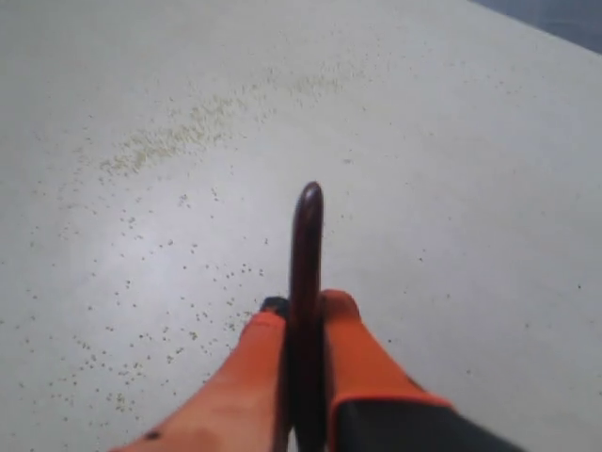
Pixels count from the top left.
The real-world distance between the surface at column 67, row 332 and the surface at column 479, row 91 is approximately 33 cm.
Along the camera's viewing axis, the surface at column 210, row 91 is 40 cm out.
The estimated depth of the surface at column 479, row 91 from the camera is 37 cm.
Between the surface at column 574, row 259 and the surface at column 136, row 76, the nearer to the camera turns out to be the surface at column 574, row 259.
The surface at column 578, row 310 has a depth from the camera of 25 cm.
